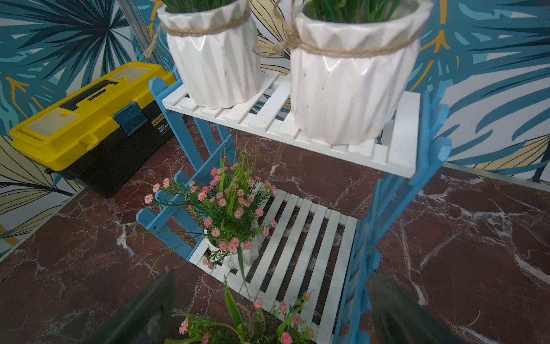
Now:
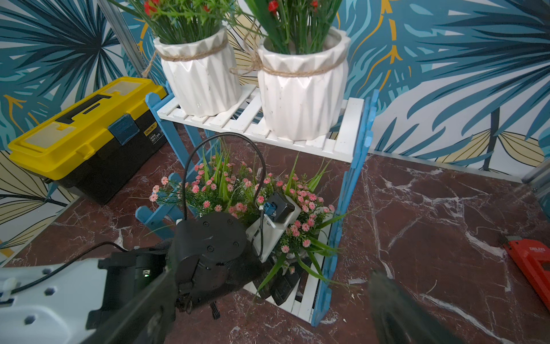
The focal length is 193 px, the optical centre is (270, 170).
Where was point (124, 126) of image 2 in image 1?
[130, 115]
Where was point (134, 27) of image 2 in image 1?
[144, 8]
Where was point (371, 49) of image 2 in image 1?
hidden
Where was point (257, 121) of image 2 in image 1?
[281, 117]
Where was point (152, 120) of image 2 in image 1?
[158, 110]
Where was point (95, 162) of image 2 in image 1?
[99, 152]
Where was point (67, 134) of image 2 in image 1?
[70, 122]
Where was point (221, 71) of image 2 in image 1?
[241, 51]
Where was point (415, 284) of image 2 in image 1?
[453, 314]
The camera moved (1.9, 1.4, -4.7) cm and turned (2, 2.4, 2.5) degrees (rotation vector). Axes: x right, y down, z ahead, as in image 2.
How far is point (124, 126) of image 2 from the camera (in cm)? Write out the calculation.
In image 1: (130, 115)
Lens distortion: small
Without the rotation = (130, 115) rotated by (-2, -2.4, -2.5) degrees = (116, 127)
Disparity in x = 116 − 124 = -8 px, too small to triangulate
Depth ≈ 52.3 cm
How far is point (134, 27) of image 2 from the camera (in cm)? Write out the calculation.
In image 1: (144, 8)
Lens distortion: small, but non-square pixels can throw off triangulation
Depth ≈ 62.5 cm
